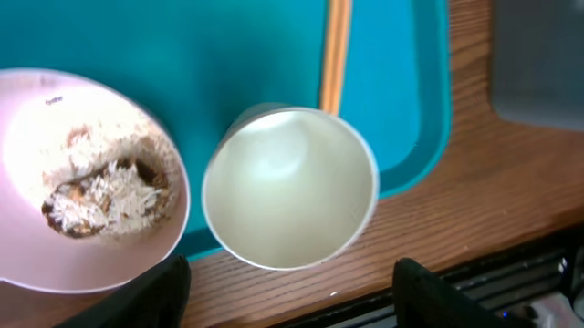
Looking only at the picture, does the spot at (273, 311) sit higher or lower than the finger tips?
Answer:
In the picture, the spot at (273, 311) appears lower than the finger tips.
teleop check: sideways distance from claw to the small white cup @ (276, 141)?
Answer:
0.009 m left, approximately.
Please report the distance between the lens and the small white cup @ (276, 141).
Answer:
Somewhere near 0.184 m.
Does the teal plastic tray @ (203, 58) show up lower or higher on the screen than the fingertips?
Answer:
The teal plastic tray @ (203, 58) is higher in the camera image.
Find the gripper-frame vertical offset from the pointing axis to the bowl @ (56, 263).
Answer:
For the arm to point straight at the bowl @ (56, 263), its up/down shift in the end effector's frame is 0.053 m down.
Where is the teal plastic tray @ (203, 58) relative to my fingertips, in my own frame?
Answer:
0.054 m left, 0.051 m up and 0.120 m forward to get there.
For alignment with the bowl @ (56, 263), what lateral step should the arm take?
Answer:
Probably 0.135 m left.
